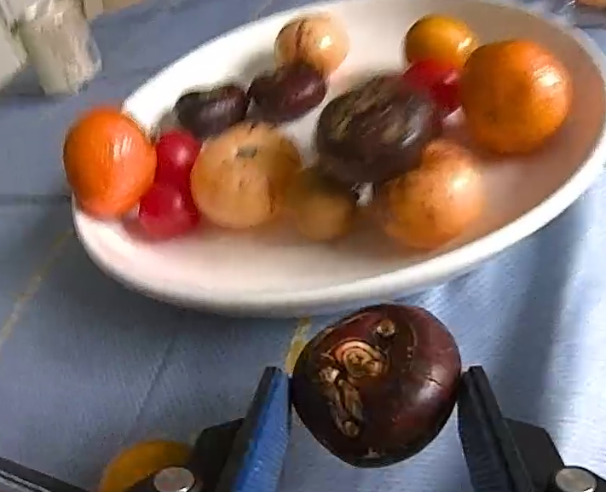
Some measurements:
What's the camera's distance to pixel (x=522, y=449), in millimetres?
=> 82mm
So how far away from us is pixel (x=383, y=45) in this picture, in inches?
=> 12.2in
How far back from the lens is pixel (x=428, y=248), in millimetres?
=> 178mm
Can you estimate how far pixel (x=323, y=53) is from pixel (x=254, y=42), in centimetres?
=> 6.3cm
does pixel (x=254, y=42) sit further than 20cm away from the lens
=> Yes
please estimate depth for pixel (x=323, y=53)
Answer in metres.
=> 0.289m
